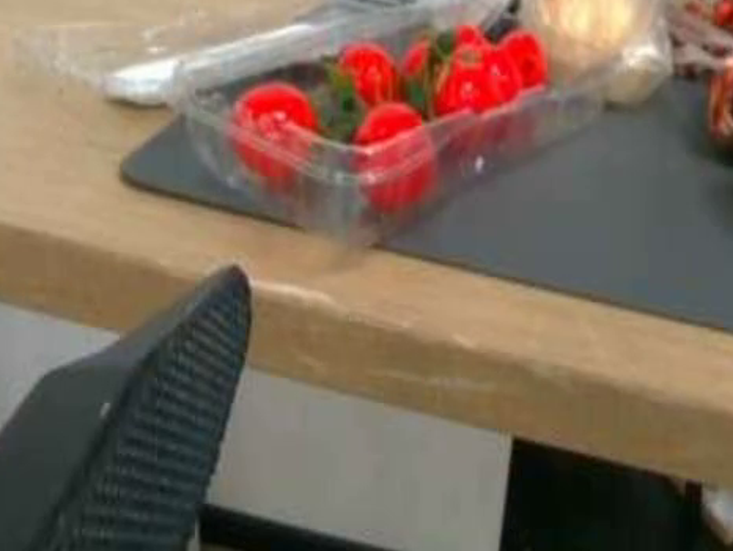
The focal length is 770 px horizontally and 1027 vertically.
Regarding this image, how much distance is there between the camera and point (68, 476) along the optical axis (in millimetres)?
81

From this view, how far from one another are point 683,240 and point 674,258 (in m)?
0.01

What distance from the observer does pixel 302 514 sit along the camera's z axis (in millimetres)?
1121

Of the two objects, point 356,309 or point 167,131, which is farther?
point 167,131

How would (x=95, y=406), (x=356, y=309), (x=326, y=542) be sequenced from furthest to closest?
(x=326, y=542) → (x=356, y=309) → (x=95, y=406)

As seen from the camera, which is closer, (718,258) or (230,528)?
(718,258)

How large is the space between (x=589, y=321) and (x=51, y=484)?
179 mm

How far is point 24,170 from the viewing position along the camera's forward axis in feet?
0.90

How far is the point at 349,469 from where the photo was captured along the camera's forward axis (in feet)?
3.53

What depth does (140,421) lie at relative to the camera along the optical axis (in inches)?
3.61

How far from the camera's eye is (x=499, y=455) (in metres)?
1.02

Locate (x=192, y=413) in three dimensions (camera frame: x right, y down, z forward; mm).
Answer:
(-21, 13, 104)

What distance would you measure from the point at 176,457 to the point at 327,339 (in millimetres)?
132

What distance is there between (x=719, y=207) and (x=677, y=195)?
1.8 cm

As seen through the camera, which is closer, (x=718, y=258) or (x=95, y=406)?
(x=95, y=406)

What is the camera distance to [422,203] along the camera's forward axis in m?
0.27

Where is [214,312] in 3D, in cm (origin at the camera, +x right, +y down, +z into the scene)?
(-2.0, 0.4, 10.9)

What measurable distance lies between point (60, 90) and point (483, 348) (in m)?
0.21

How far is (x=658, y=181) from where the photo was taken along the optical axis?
0.31 metres

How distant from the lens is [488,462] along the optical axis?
3.341 ft

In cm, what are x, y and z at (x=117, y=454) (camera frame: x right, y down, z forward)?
(-2.6, 1.4, 8.7)

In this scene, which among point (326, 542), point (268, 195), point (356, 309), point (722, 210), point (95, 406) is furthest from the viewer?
point (326, 542)

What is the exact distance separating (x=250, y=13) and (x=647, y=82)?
20.7 cm
